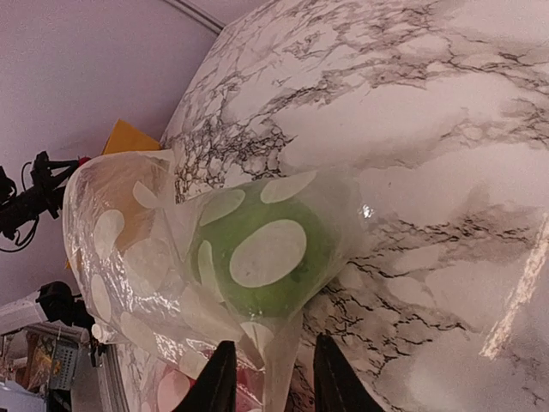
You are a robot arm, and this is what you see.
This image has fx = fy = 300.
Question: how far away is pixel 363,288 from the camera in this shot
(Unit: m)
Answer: Roughly 0.153 metres.

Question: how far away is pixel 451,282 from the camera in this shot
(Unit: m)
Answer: Roughly 0.117 metres.

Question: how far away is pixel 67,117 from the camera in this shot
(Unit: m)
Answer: Roughly 0.589 metres.

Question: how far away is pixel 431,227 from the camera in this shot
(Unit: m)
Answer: Roughly 0.135 metres.

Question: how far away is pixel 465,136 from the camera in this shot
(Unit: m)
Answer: Roughly 0.134 metres.

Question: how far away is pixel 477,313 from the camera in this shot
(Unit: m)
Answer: Roughly 0.102 metres.

